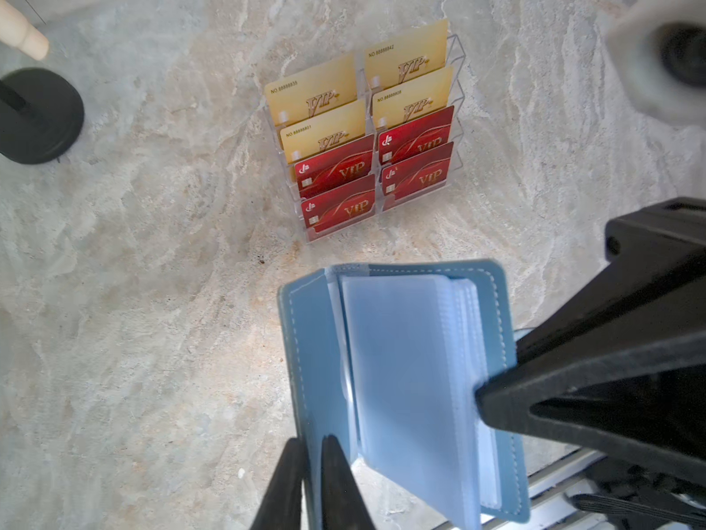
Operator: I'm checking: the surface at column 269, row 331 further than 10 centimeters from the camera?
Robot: yes
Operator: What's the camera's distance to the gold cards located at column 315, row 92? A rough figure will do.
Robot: 28 centimeters
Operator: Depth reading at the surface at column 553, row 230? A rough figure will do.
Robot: 41 centimeters
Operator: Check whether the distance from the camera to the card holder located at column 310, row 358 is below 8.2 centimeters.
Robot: no
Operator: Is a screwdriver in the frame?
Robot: no
